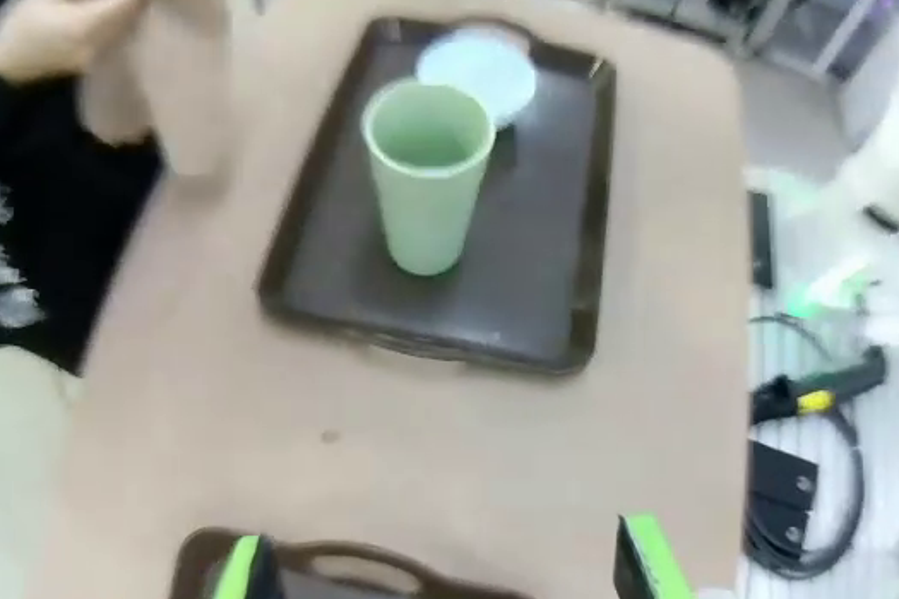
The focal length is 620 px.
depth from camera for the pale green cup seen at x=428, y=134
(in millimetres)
456

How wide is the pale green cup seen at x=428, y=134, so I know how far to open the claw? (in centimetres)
7.9

